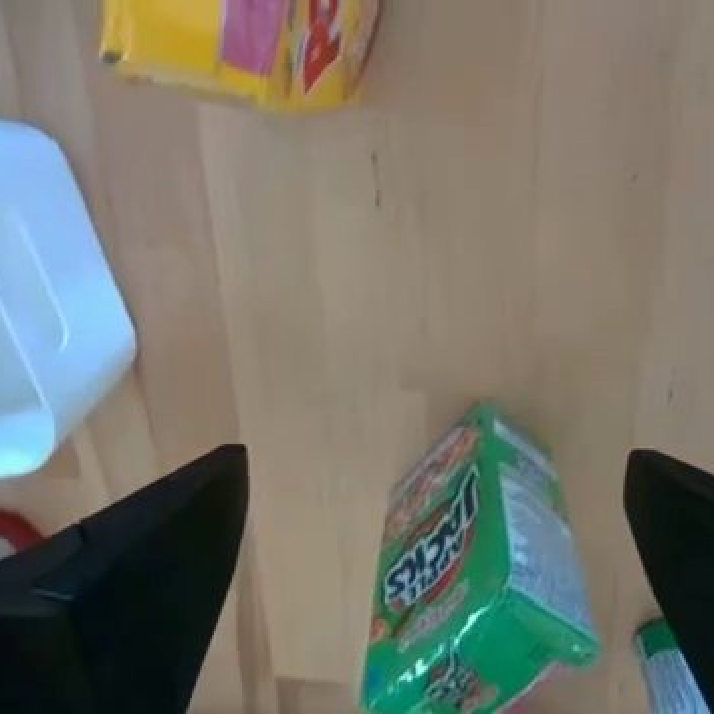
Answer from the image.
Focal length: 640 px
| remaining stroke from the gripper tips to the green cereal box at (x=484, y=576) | 6.8 cm. |
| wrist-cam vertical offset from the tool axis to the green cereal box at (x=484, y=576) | 7.5 cm down. |
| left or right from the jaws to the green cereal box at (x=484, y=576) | Right. |
